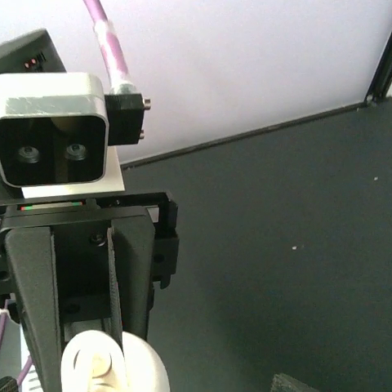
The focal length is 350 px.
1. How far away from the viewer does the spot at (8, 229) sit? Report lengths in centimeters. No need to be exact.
14 centimeters
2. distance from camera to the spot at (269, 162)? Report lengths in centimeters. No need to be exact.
72 centimeters
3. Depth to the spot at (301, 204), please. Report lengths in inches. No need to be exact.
26 inches
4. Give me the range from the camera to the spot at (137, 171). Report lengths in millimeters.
707 millimeters
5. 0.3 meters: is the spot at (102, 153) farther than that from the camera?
No
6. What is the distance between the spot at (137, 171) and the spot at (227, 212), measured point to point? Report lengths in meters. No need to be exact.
0.20 meters
